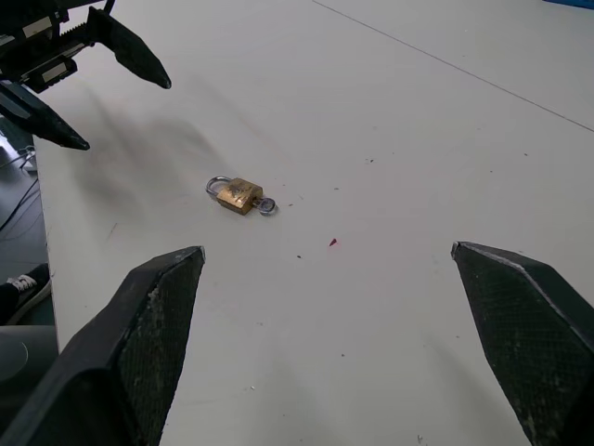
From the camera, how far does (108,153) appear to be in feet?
0.918

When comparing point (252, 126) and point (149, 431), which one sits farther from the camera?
point (252, 126)

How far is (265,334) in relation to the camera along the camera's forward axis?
0.175 m

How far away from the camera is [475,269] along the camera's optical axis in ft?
0.300

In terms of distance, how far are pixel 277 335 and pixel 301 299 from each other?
0.90 inches

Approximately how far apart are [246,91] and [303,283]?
209 millimetres

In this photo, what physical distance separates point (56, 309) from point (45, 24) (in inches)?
6.89

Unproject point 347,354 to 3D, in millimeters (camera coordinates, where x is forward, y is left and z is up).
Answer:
(164, -25, -60)

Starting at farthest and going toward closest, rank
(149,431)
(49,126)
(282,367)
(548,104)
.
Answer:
1. (548,104)
2. (49,126)
3. (282,367)
4. (149,431)

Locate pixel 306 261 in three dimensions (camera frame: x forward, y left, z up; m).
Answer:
(0.204, -0.008, -0.022)

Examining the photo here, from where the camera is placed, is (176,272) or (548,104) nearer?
(176,272)

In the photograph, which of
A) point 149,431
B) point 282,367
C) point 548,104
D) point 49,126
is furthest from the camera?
point 548,104

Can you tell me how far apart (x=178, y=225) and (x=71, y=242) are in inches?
2.60

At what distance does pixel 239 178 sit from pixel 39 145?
0.182 m

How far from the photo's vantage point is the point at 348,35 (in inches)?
15.41

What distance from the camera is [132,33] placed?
257 millimetres

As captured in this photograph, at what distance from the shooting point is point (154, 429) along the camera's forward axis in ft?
0.223

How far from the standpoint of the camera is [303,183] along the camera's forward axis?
24.5 cm

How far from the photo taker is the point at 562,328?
0.061m

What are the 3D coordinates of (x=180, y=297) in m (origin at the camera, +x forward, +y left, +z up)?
(0.083, 0.025, -0.017)

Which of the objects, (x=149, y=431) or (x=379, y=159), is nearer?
(x=149, y=431)

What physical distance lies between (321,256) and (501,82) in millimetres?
233

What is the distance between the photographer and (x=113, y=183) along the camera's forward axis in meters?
0.258
